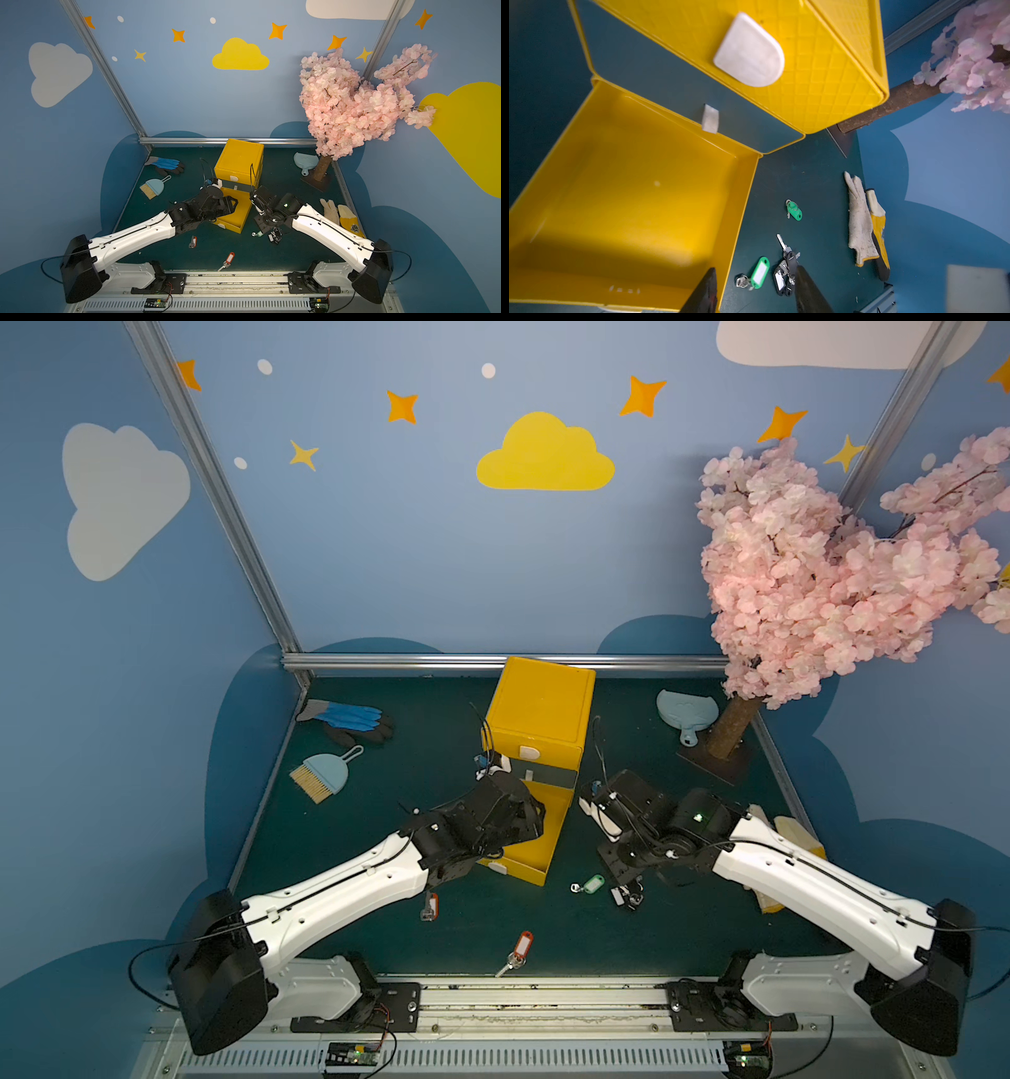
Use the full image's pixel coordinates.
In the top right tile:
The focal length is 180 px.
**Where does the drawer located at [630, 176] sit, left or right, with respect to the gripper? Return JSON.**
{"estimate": "left"}

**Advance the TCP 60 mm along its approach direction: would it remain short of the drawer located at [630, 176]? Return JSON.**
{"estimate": true}

